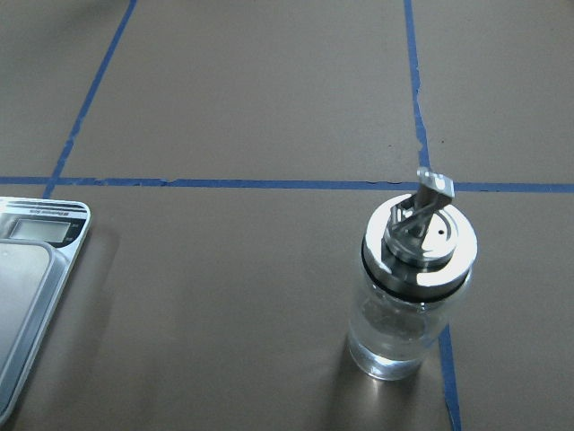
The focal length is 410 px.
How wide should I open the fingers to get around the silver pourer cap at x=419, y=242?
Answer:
Around 5.2 cm across.
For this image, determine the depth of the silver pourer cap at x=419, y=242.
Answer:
About 18.7 cm.
